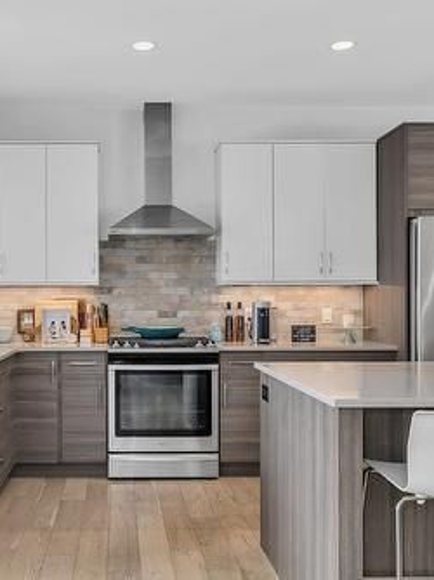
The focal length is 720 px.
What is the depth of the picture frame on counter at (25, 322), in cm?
554.7
